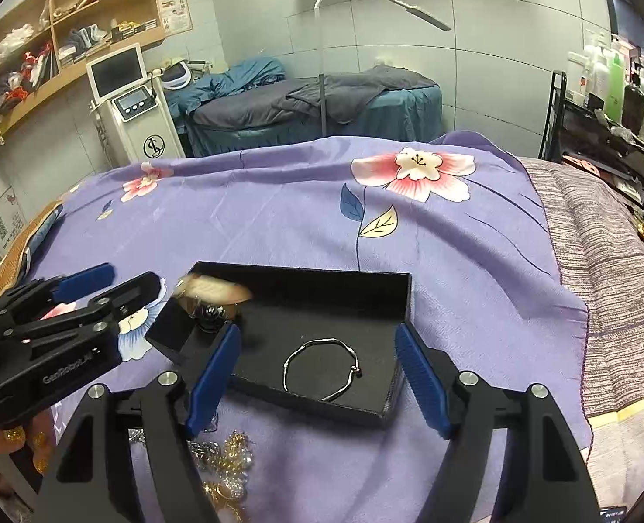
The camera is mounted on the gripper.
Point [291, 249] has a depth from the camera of 28.8 centimetres.
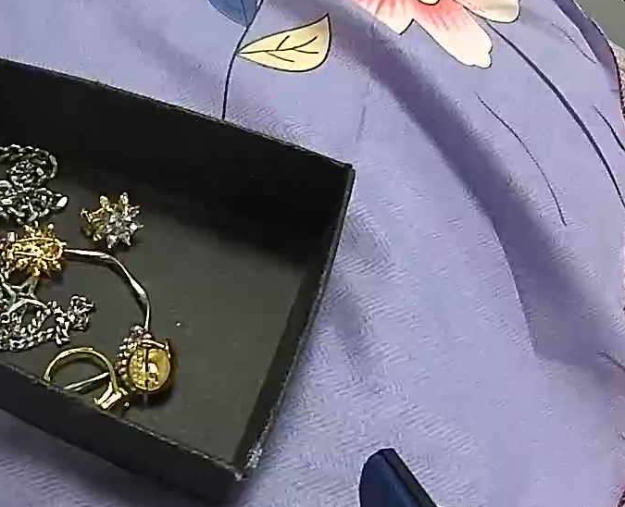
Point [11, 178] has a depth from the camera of 17.7 centimetres.
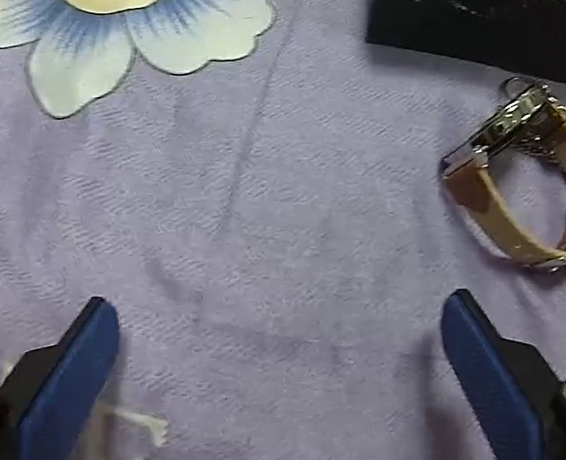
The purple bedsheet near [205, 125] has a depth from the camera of 16.0 centimetres.
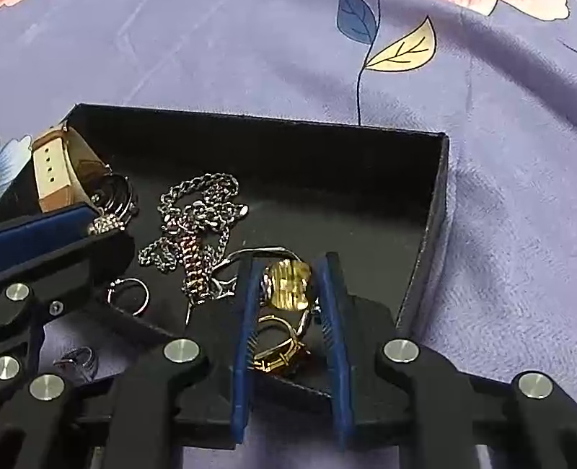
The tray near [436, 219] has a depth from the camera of 13.3 centimetres.
